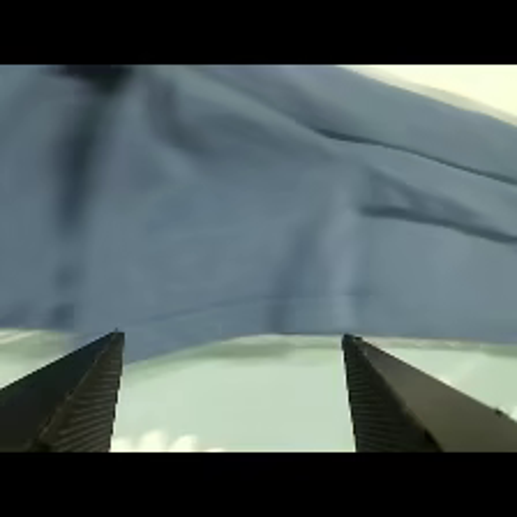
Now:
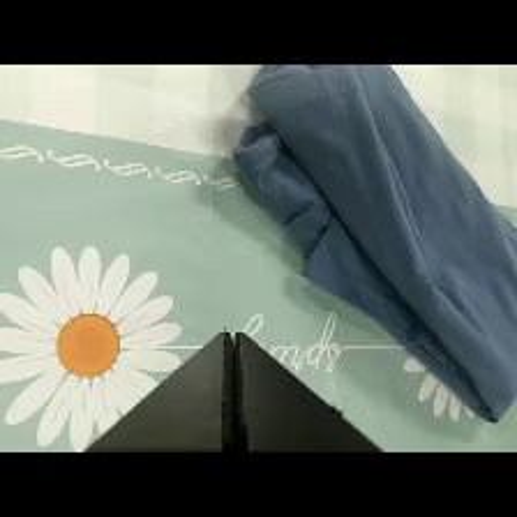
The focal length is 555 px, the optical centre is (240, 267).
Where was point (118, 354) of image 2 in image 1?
out of view
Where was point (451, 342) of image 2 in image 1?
out of view
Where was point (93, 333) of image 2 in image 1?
out of view
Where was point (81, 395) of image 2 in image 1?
out of view
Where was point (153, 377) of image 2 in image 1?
out of view
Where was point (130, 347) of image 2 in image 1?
out of view
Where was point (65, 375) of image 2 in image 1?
out of view
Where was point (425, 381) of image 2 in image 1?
out of view
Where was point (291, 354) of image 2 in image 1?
out of view
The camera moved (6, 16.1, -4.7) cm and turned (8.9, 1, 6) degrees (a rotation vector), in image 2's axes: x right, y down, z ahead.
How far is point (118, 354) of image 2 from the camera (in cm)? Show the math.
In image 1: out of view, so can't triangulate
Depth by eye: about 34.5 cm
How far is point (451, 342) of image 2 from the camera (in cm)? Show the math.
In image 1: out of view, so can't triangulate
Depth by eye: about 43.5 cm
